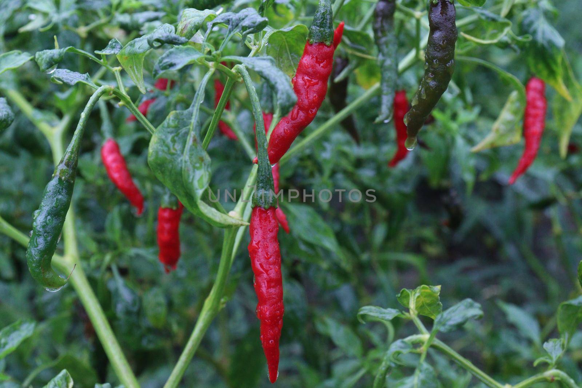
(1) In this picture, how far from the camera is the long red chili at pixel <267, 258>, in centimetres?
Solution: Roughly 31 centimetres from the viewpoint.
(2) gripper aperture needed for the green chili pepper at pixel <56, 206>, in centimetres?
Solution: I'd estimate 1 centimetre.
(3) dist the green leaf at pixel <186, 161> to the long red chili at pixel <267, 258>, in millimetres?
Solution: Estimated: 57 millimetres.
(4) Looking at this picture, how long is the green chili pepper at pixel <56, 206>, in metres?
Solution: 0.07 metres or so.
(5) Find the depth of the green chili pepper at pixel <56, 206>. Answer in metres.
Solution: The camera is 0.30 metres from the green chili pepper at pixel <56, 206>.
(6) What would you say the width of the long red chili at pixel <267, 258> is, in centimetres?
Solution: 1 centimetre or so.
